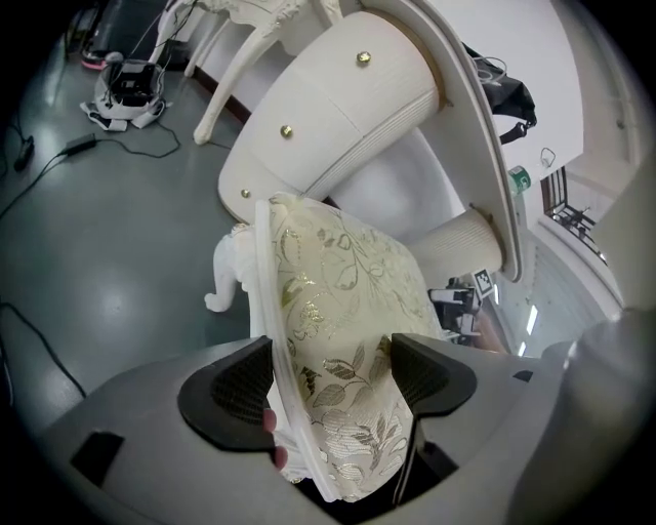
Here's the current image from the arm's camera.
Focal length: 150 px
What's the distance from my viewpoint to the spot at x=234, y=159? 0.374 meters or so.
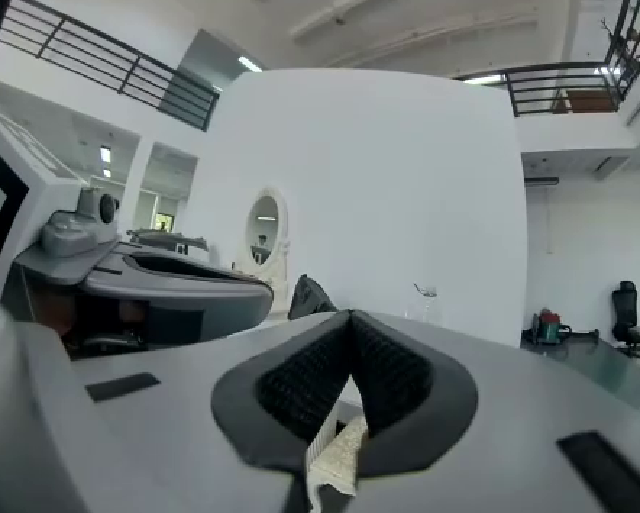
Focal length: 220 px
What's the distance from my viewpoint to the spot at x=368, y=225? 1.169 meters or so.
